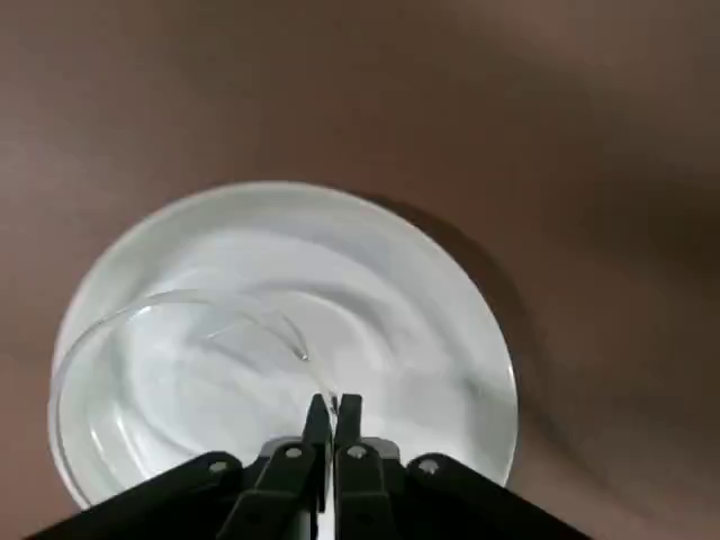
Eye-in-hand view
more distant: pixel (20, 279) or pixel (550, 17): pixel (20, 279)
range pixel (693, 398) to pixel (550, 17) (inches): 6.2
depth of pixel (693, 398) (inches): 6.9
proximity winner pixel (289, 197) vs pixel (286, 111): pixel (289, 197)
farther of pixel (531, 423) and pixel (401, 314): pixel (531, 423)
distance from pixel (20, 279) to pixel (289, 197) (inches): 5.1
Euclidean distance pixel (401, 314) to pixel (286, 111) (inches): 3.5
